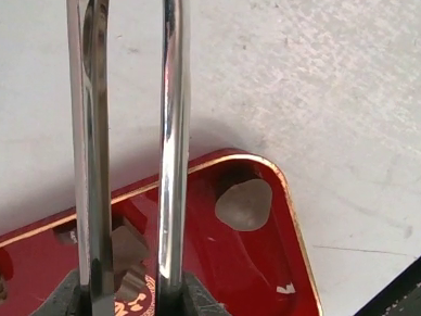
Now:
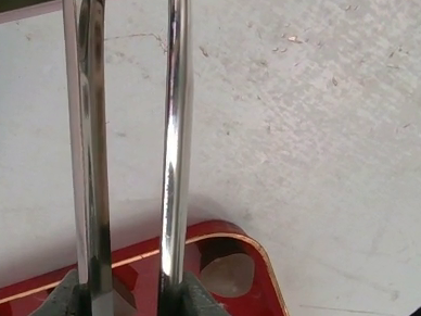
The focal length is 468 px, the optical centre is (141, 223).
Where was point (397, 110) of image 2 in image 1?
[416, 18]
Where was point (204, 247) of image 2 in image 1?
[220, 173]
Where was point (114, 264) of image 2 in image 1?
[125, 198]
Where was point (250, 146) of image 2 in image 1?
[266, 62]
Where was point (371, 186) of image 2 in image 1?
[388, 106]
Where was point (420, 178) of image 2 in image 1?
out of view
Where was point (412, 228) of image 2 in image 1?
out of view
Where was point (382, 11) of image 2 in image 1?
out of view
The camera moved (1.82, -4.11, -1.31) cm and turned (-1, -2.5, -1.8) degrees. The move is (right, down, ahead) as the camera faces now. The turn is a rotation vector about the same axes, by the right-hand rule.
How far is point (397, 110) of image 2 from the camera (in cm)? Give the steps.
In image 1: (416, 18)
Lens distortion: small
Corrected for the turn = (416, 18) rotated by (1, 2.5, 1.8) degrees = (453, 12)
Disparity in y = 12 - 110 = -98 px
Pixels from centre = 12 - 223 = -211 px
Depth = (focal length · move down - pixels from centre · move ahead) / disparity = (468 · (-4.11) - (-211) · (-1.31)) / (-98) = (-1923.48 - 276.41) / (-98) = -2199.89 / (-98) = 22.4 cm
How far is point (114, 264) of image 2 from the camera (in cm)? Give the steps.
In image 1: (125, 198)
Lens distortion: small
Corrected for the turn = (125, 198) rotated by (1, 2.5, 1.8) degrees = (146, 190)
Disparity in y = 190 - 264 = -74 px
Pixels from centre = 190 - 223 = -33 px
Depth = (focal length · move down - pixels from centre · move ahead) / disparity = (468 · (-4.11) - (-33) · (-1.31)) / (-74) = (-1923.48 - 43.23) / (-74) = -1966.71 / (-74) = 26.6 cm
